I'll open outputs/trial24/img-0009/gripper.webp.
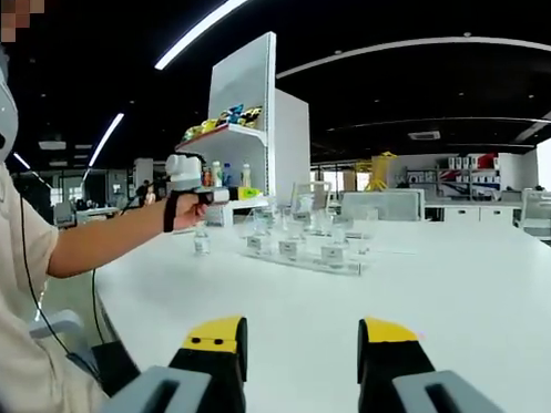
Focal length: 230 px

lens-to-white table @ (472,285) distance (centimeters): 27.4
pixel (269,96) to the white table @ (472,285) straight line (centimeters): 144.5
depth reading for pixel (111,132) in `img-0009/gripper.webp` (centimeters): 441.4
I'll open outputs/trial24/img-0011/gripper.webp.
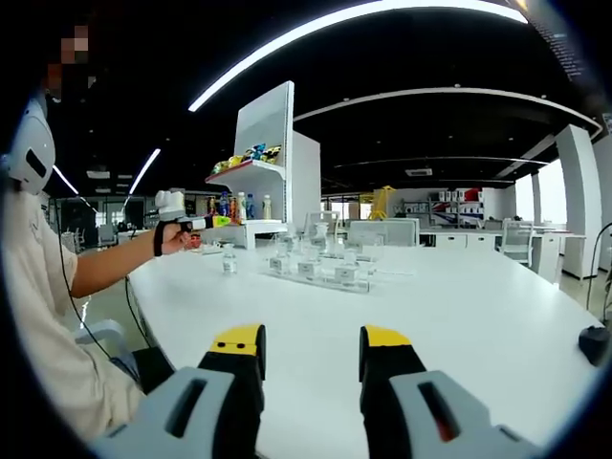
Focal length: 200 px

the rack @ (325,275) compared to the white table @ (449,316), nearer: white table
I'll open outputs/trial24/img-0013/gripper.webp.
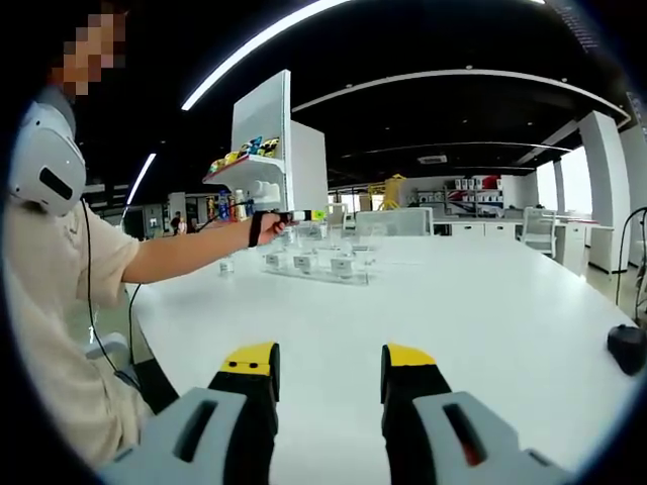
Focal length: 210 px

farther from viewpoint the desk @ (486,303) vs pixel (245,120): pixel (245,120)
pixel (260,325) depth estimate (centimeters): 28.8
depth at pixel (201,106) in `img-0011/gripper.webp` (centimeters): 210.7
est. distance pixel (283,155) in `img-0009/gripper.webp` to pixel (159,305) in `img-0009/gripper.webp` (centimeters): 329.3
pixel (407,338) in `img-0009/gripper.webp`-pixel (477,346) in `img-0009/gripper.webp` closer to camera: pixel (407,338) in `img-0009/gripper.webp`
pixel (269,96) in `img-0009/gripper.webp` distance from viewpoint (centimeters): 138.7
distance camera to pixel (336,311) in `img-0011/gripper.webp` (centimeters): 34.6
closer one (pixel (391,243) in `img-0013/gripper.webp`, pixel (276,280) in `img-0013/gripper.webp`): pixel (276,280) in `img-0013/gripper.webp`
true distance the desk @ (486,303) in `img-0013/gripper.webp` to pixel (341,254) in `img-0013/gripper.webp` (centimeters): 32.4
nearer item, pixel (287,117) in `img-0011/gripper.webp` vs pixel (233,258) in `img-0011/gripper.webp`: pixel (233,258) in `img-0011/gripper.webp`
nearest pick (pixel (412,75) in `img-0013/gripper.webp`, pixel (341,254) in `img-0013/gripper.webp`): pixel (341,254) in `img-0013/gripper.webp`
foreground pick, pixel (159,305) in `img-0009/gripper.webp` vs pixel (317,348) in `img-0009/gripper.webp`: pixel (317,348) in `img-0009/gripper.webp`
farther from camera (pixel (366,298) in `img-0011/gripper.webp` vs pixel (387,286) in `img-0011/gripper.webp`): pixel (387,286) in `img-0011/gripper.webp`
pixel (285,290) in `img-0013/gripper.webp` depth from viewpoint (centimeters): 44.0
